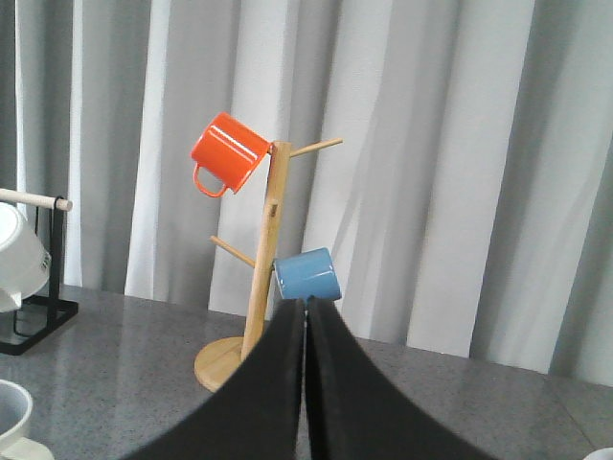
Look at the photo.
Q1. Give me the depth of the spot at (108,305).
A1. Around 71.5cm.

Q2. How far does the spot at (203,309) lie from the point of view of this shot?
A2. Somewhere near 74.9cm.

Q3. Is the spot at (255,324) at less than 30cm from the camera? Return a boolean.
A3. False

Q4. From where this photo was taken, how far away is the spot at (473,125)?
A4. About 64.1cm from the camera.

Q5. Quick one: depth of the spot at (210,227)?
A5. Somewhere near 75.8cm.

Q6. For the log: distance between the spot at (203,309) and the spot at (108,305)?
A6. My estimate is 14.0cm.

